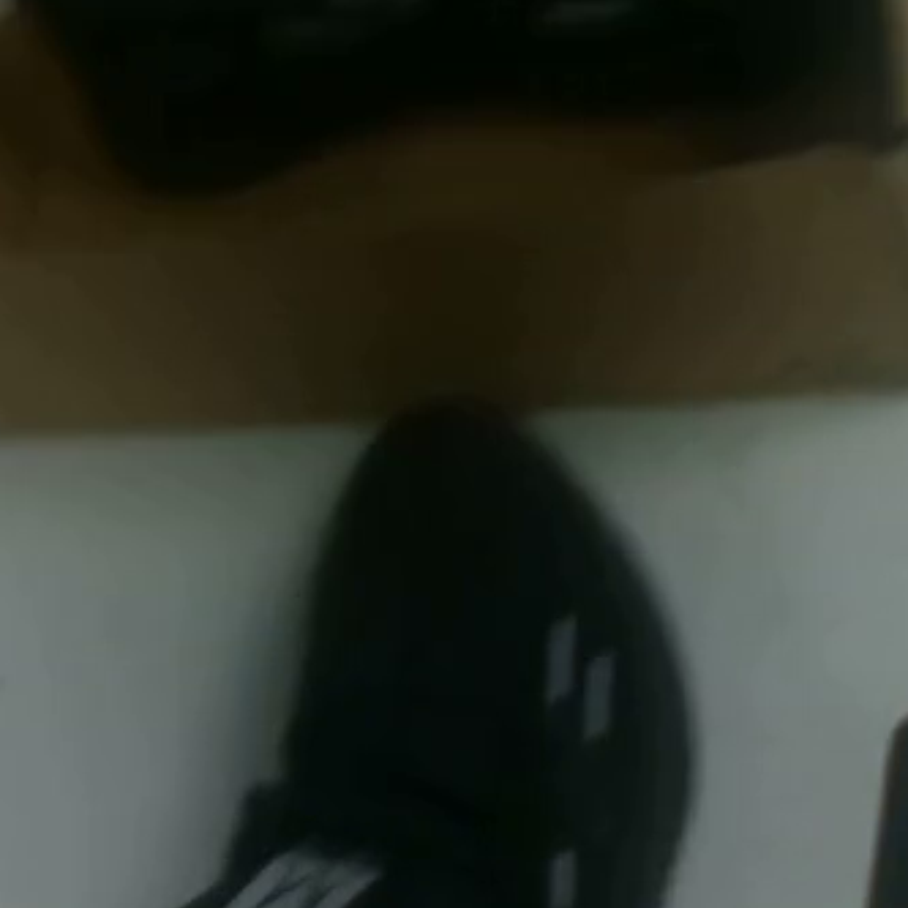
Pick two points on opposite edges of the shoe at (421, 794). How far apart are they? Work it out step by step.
Physical span ≈ 10.3 cm
Edge pixels: (282, 778), (680, 826)
Span in the image = √((680 − 282)² + (826 − 778)²) = 401 px
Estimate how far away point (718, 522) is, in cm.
46.0
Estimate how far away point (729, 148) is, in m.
0.500
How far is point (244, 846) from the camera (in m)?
0.383
